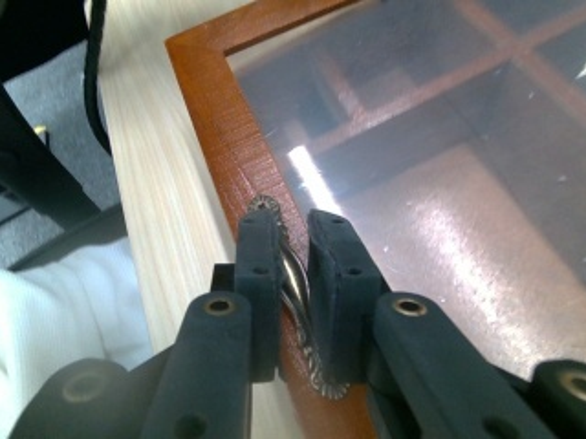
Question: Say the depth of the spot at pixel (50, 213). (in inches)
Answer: 18.0 in

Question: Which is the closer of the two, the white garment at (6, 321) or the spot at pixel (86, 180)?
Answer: the white garment at (6, 321)

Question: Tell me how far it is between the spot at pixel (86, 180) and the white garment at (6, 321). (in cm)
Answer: 115.8 cm

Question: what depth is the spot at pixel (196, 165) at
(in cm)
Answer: 25.3 cm

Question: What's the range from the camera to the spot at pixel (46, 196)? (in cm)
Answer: 43.2 cm

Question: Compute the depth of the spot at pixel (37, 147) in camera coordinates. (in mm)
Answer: 380 mm

